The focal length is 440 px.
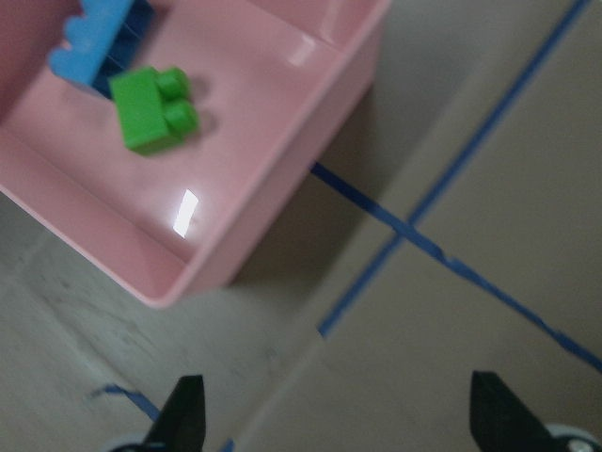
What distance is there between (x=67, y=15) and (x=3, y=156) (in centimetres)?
16.6

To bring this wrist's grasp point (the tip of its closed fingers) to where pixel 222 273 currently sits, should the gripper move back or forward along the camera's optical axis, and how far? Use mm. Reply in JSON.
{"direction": "forward", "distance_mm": 157}

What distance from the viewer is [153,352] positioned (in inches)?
14.20

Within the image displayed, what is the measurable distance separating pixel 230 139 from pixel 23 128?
0.676 ft

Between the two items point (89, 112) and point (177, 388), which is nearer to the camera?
point (177, 388)

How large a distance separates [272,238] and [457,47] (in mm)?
212

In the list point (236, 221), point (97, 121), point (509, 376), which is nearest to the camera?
point (236, 221)

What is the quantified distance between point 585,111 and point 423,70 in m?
0.123

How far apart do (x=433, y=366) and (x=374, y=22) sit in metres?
0.238

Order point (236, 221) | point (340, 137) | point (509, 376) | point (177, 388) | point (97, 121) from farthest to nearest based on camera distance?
point (97, 121) → point (340, 137) → point (509, 376) → point (236, 221) → point (177, 388)

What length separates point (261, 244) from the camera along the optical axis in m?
0.355

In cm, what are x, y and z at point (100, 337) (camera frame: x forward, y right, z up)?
(37.1, -17.2, -9.5)

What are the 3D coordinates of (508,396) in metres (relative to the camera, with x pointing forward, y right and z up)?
(0.126, 0.059, -0.049)

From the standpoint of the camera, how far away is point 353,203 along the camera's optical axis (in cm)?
34.6

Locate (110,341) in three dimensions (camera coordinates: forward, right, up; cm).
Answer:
(36.9, -16.2, -9.7)

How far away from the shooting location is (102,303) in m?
0.374

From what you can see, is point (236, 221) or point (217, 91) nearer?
point (236, 221)

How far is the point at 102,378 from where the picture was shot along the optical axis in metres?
0.366

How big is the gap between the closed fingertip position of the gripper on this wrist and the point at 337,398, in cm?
18.5

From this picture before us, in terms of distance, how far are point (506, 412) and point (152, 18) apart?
0.416 m

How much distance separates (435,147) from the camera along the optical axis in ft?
1.116

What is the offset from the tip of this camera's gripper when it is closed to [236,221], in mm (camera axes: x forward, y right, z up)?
(105, -52, 60)

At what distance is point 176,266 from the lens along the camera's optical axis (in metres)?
0.342

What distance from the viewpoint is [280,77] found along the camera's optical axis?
368mm

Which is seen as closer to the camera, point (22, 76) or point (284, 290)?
point (284, 290)

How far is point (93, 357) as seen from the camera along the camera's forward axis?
0.370 m

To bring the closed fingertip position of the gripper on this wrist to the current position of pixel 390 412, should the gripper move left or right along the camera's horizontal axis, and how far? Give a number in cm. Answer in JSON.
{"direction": "right", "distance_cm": 5.3}
